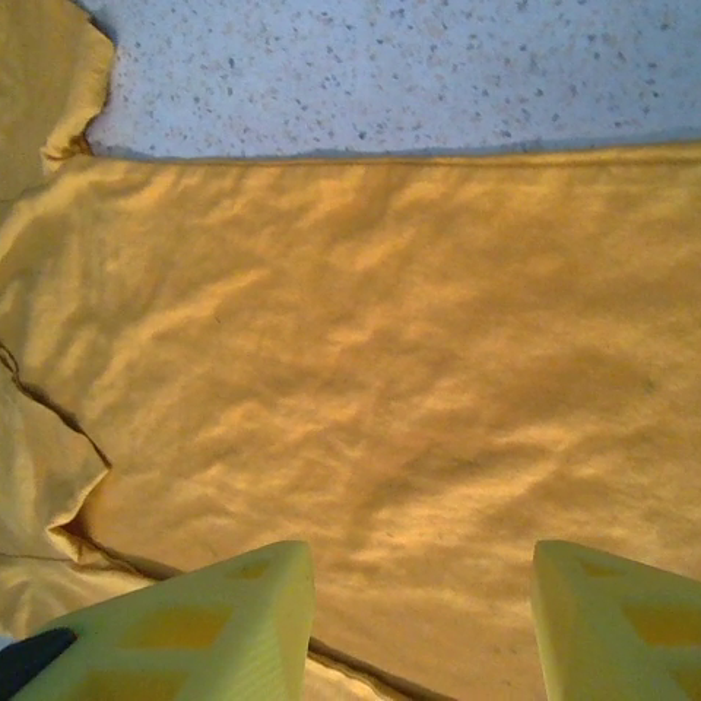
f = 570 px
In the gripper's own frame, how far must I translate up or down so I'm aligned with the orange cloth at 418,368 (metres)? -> 0.027 metres down.
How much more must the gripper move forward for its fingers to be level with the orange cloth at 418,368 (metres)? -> 0.122 metres.
